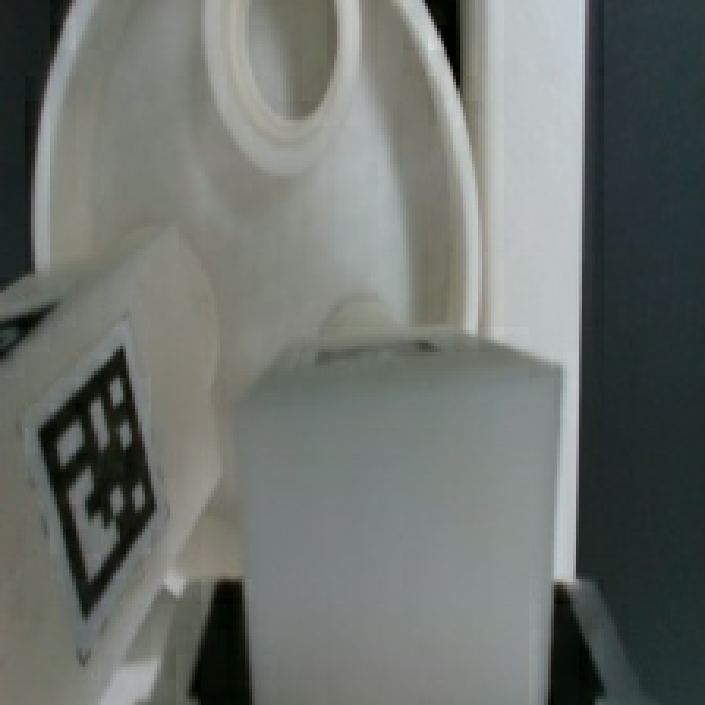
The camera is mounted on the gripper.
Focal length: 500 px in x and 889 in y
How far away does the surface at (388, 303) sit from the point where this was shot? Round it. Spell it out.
thirteen centimetres

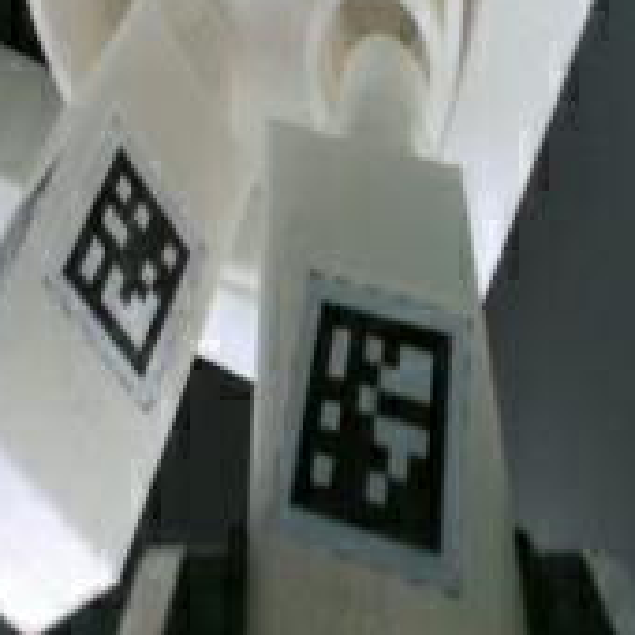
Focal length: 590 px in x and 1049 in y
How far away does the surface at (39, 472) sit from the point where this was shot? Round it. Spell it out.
eleven centimetres

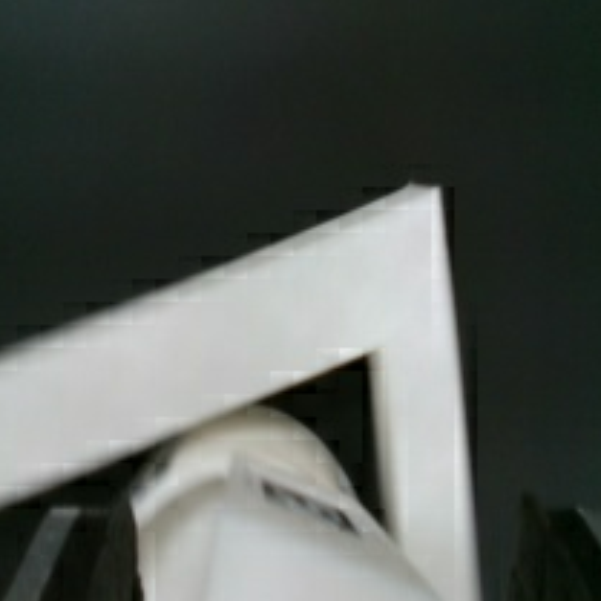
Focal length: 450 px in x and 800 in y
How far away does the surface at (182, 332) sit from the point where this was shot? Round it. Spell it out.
twelve centimetres

